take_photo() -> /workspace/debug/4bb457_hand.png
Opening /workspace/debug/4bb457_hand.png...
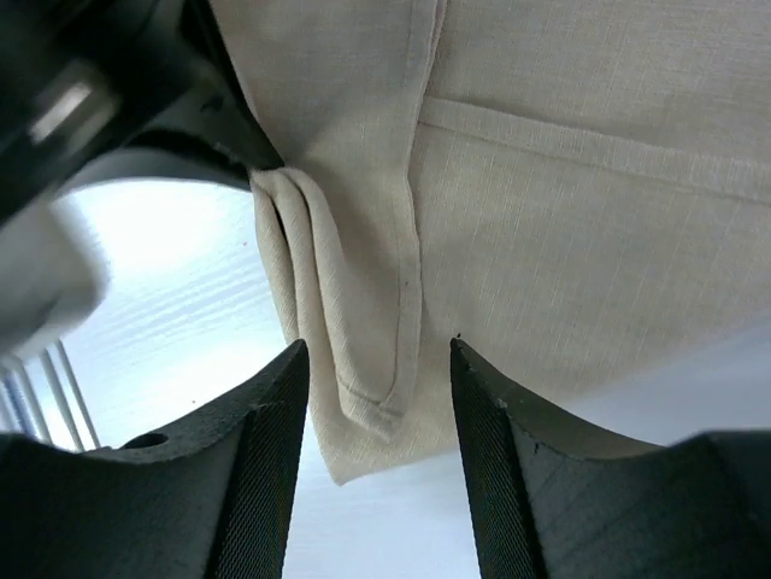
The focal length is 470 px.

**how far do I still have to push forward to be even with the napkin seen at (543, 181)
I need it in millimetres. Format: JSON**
{"answer_mm": 59}

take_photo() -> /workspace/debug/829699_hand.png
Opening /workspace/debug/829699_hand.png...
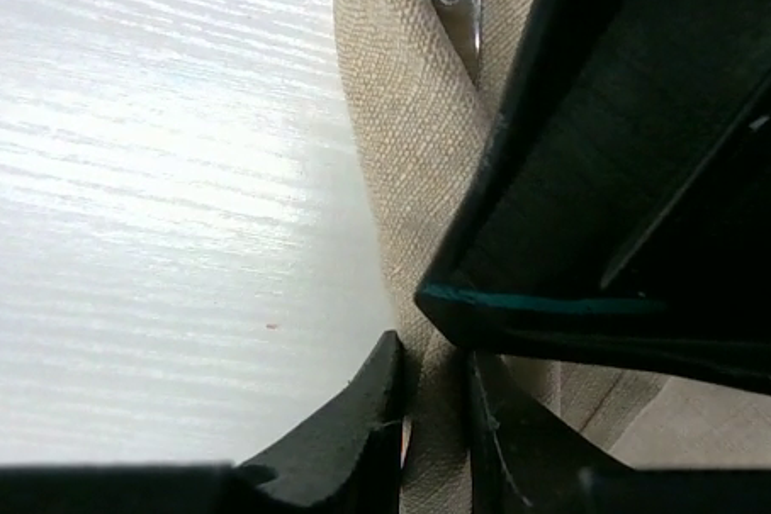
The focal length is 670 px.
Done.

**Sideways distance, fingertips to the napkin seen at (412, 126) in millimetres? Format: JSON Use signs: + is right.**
{"right_mm": -3}

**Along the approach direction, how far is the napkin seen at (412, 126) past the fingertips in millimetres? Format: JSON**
{"answer_mm": 17}

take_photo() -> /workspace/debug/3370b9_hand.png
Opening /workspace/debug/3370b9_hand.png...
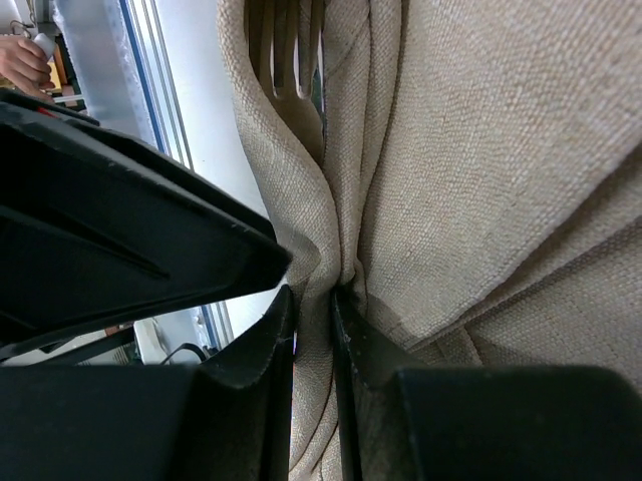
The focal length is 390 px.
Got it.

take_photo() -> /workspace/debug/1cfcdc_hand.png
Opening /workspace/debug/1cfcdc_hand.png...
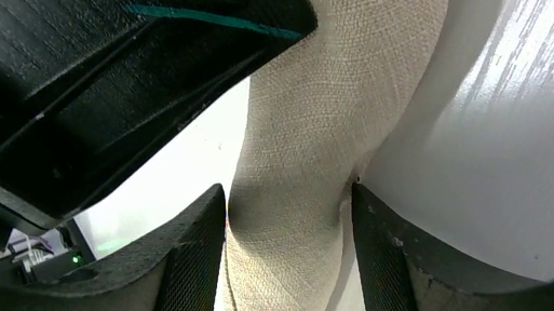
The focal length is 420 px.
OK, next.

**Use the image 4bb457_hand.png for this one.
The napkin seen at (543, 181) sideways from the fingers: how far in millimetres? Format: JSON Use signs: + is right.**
{"right_mm": 60}

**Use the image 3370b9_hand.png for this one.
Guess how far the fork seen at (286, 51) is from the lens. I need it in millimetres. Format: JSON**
{"answer_mm": 109}

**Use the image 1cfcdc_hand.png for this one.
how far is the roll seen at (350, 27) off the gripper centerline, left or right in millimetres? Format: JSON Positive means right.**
{"right_mm": 15}

